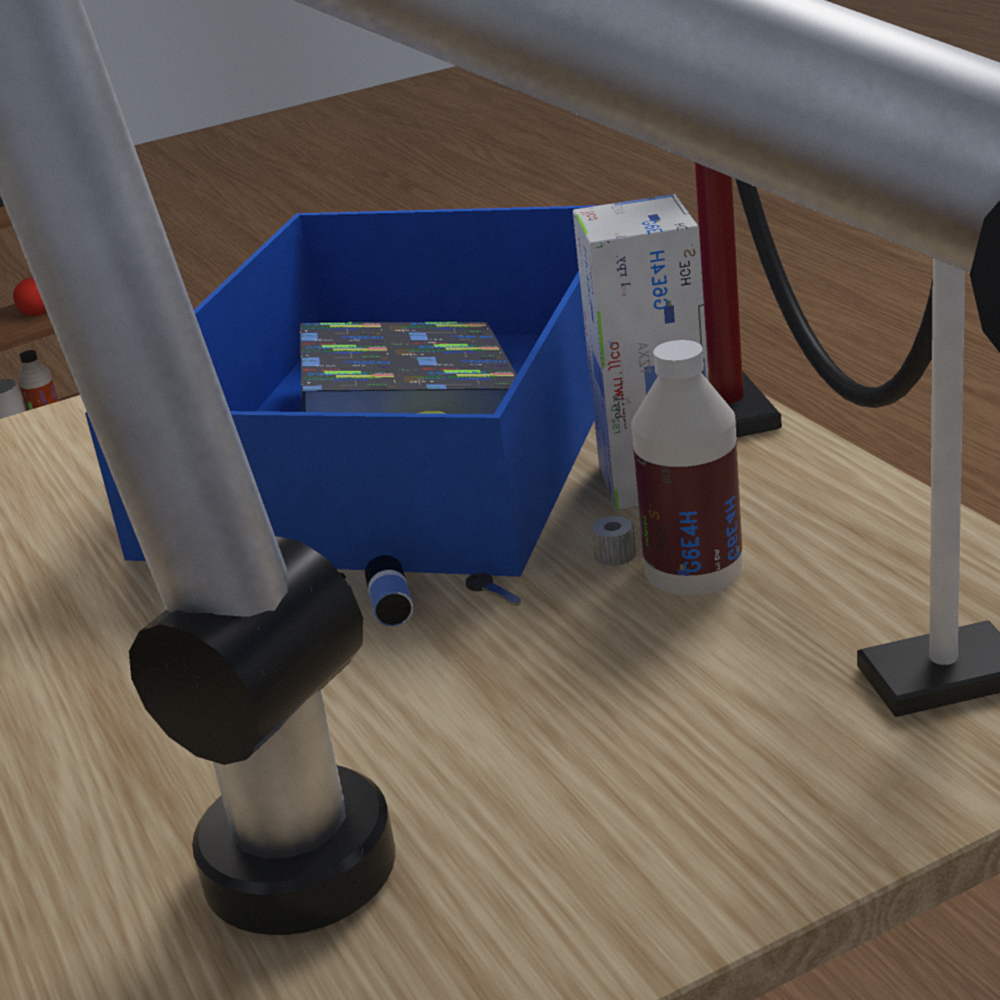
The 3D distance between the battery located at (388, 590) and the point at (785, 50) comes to 62 cm.
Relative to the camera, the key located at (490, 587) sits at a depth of 108 cm.
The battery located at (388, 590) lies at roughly 105 cm from the camera.
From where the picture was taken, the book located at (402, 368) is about 124 cm away.
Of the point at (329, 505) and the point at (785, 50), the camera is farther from the point at (329, 505).
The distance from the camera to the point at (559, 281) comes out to 141 cm.
